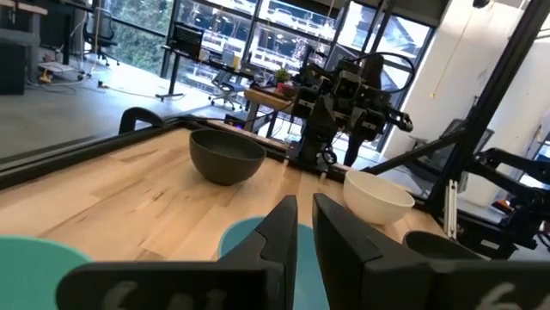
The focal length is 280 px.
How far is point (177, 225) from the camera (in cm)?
38.4
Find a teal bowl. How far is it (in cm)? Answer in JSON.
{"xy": [310, 296], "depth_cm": 31.6}
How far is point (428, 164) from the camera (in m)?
3.117
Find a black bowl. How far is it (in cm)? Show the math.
Pixel: (216, 164)
Opposite edges: (190, 146), (257, 169)
Apparent span = sqrt((257 - 190)^2 + (169 - 146)^2) = 71 px
Actual span: about 12.7 cm
Depth = focal length * actual span / apparent span = 280 * 12.7 / 71 = 50.1 cm
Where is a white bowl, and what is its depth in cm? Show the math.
Pixel: (379, 201)
Opposite edges: (344, 187), (406, 212)
Apparent span = sqrt((406 - 344)^2 + (212 - 187)^2) = 67 px
Actual span: about 12.6 cm
Depth = focal length * actual span / apparent span = 280 * 12.6 / 67 = 52.7 cm
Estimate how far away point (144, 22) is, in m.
4.696
